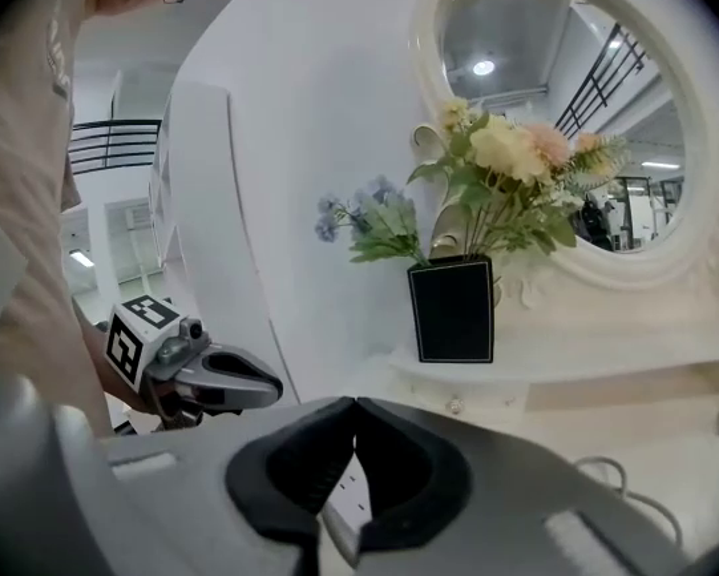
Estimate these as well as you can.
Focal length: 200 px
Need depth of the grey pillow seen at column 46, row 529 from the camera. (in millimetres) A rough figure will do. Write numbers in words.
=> No grey pillow in view
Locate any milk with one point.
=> Not in frame
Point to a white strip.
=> column 351, row 482
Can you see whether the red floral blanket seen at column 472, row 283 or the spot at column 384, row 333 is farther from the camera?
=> Not in view
